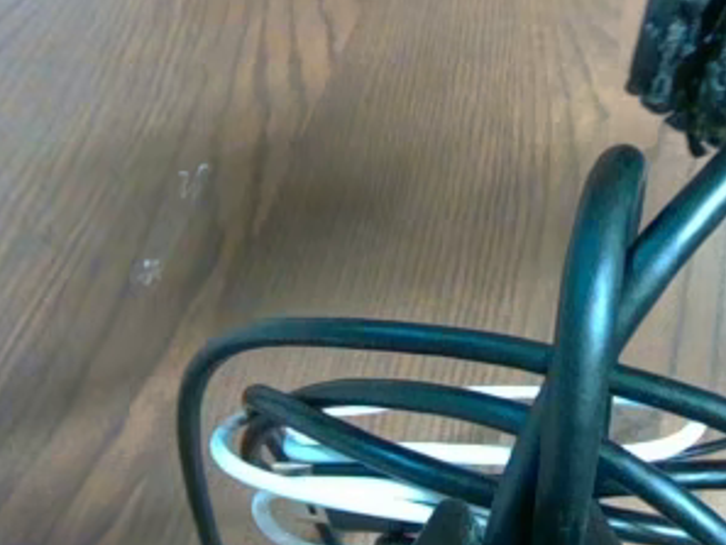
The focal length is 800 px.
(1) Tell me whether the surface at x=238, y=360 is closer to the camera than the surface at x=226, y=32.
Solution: yes
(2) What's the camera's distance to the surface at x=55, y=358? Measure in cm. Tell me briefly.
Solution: About 40.4 cm.
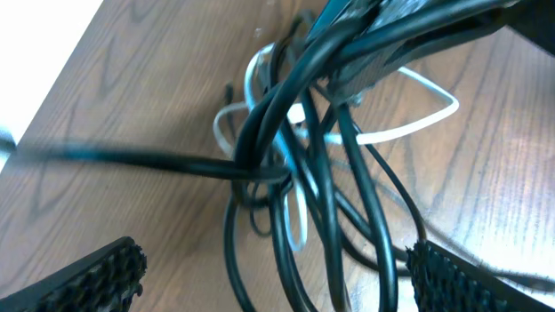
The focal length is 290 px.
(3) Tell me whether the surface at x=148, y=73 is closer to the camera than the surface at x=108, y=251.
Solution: no
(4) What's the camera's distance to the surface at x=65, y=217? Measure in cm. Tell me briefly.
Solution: About 38.8 cm.
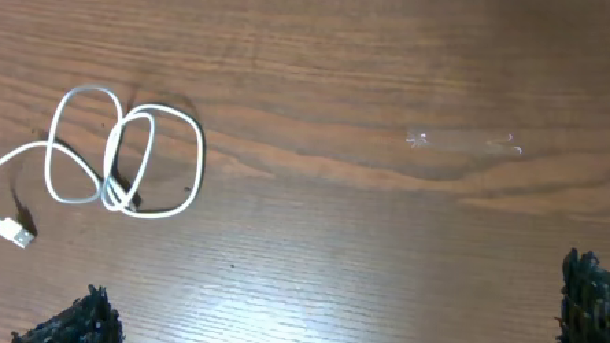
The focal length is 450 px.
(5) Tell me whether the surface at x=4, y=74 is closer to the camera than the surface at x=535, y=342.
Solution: no
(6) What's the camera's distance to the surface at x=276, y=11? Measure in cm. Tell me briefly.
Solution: About 35.2 cm.
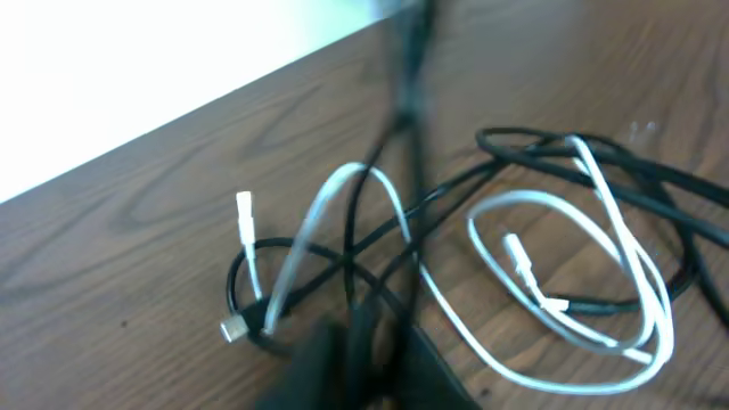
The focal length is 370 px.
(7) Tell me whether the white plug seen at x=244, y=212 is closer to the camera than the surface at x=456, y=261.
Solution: no
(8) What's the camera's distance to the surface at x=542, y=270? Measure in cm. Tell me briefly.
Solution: About 20.2 cm.
